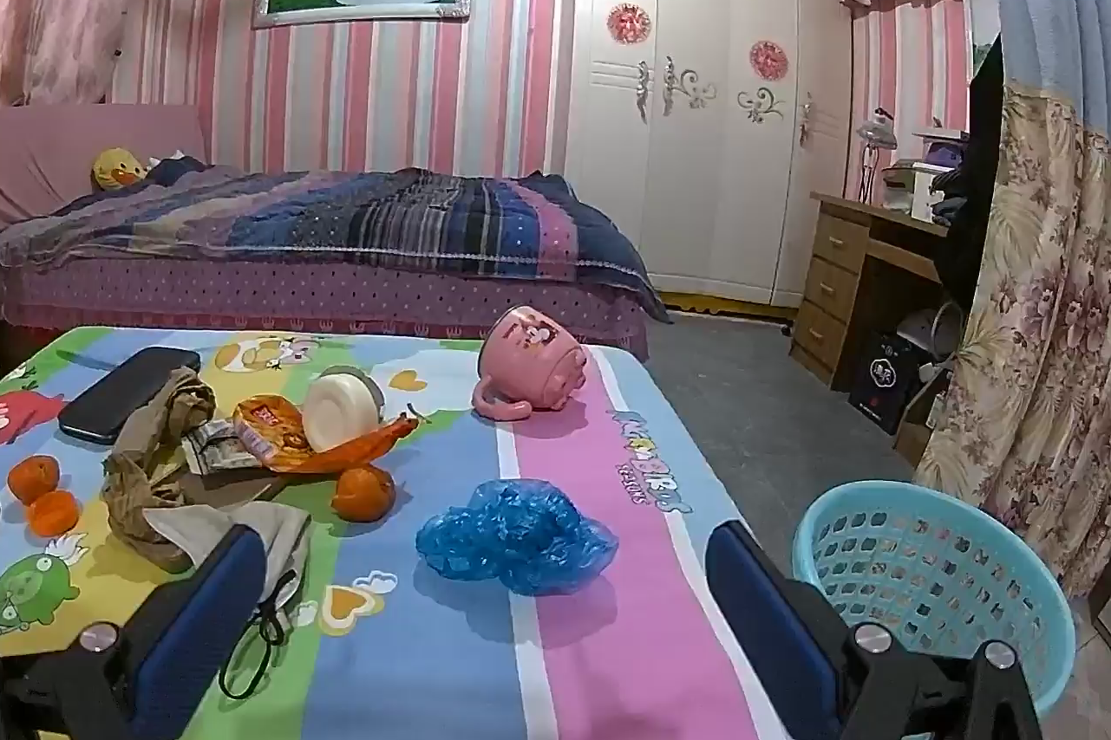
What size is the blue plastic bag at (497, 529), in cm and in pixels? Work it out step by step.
True size: about 9.7 cm
Edges: (434, 516), (613, 554)
Apparent size = sqrt((613 - 434)^2 + (554 - 516)^2) = 183 px
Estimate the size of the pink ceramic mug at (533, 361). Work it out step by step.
True size: about 9.4 cm
Edges: (499, 419), (557, 323)
Apparent size = sqrt((557 - 499)^2 + (419 - 323)^2) = 112 px
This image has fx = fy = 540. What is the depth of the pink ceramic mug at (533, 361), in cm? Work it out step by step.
Depth = focal length * true size / apparent size = 540 * 9.4 / 112 = 45.3 cm
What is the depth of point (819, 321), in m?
1.907
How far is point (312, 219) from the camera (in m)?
1.226
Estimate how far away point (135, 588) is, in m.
0.233
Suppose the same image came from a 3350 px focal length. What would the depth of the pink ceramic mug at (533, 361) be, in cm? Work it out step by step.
Depth = focal length * true size / apparent size = 3350 * 9.4 / 112 = 281.2 cm
